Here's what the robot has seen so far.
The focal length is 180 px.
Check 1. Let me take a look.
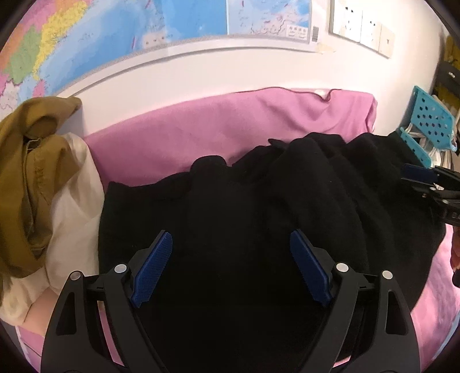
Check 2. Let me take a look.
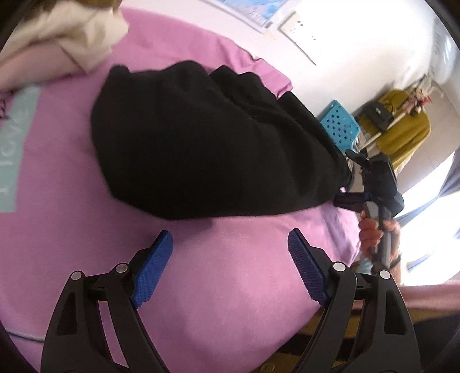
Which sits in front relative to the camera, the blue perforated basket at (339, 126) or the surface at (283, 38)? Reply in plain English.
The surface at (283, 38), by the look of it.

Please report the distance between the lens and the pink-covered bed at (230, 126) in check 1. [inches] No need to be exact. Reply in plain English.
10 inches or so.

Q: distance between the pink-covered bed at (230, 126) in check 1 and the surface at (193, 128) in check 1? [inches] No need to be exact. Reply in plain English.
Close to 2 inches.

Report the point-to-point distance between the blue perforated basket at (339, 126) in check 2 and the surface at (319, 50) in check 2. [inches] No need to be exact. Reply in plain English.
Close to 18 inches.

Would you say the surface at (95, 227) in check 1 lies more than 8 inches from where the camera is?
no

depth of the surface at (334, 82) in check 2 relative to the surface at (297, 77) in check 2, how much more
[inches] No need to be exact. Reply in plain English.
Estimated 3 inches.

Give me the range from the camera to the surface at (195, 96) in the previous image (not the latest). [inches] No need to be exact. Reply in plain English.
Estimated at 9 inches.

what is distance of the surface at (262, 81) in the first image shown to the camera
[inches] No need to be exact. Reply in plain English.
Maybe 9 inches.

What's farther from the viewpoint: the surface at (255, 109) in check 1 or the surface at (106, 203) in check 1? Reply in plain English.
The surface at (255, 109) in check 1 lies farther out.

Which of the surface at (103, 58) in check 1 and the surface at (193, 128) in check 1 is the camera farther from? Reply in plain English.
The surface at (193, 128) in check 1.

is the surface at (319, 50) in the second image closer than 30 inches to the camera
yes

